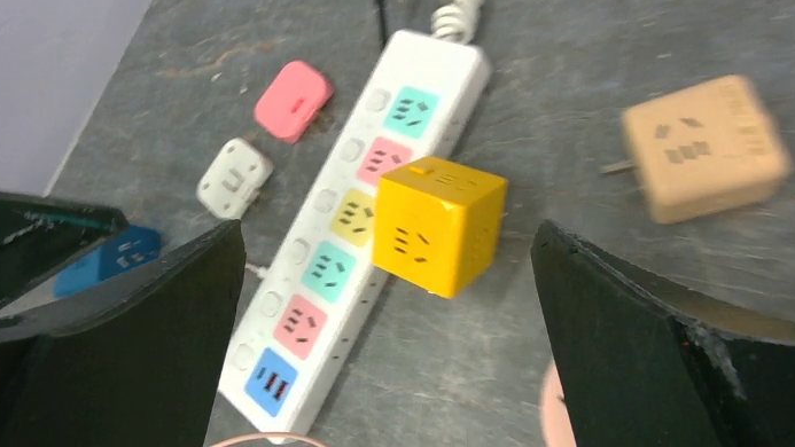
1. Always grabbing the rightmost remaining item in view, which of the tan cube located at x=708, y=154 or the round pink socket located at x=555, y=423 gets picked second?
The round pink socket
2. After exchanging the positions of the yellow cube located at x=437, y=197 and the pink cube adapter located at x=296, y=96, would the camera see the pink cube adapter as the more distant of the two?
No
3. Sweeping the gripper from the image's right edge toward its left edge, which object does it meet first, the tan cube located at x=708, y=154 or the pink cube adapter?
The tan cube
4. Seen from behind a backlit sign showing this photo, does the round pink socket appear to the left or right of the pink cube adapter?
Left
